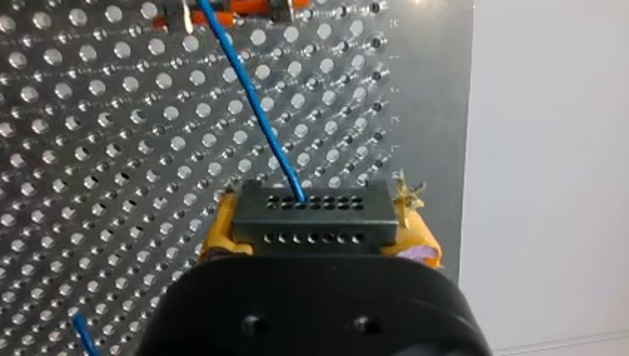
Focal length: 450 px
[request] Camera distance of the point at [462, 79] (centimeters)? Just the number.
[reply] 31.8
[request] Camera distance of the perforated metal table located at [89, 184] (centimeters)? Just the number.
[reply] 32.5
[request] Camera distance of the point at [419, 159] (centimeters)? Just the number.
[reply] 33.9
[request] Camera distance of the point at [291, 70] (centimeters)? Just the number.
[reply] 30.5
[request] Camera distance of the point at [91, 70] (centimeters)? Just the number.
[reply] 29.3
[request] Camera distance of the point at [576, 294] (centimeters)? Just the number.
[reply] 126.9
